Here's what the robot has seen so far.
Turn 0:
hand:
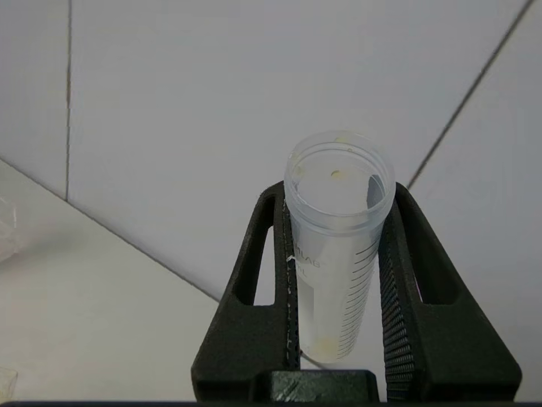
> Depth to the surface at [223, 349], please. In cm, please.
Looks like 9.6 cm.
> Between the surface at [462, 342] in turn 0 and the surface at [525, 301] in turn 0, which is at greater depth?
That would be the surface at [525, 301] in turn 0.
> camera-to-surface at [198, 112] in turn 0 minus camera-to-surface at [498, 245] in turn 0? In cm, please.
The surface at [198, 112] in turn 0 is farther by 8.3 cm.
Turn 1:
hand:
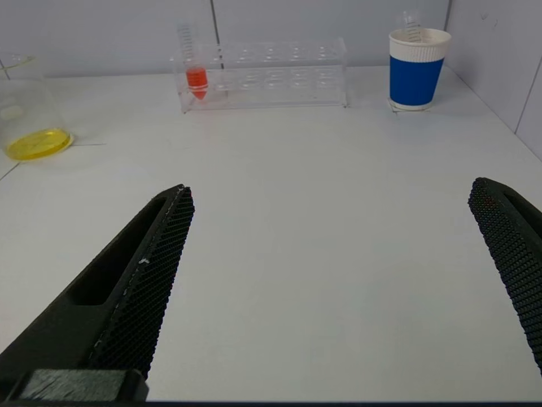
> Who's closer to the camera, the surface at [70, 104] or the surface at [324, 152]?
The surface at [324, 152] is closer to the camera.
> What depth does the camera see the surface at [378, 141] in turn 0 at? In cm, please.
32.1 cm from the camera.
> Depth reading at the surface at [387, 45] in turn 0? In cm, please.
It's about 28.7 cm away.
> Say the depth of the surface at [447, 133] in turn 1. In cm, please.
It's roughly 43.6 cm from the lens.
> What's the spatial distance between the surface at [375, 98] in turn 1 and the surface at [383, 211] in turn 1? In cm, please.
Estimated: 26.3 cm.
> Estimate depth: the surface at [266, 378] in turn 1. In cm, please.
Somewhere near 21.9 cm.
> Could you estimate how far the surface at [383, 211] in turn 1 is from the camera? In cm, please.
The surface at [383, 211] in turn 1 sits about 33.0 cm away.
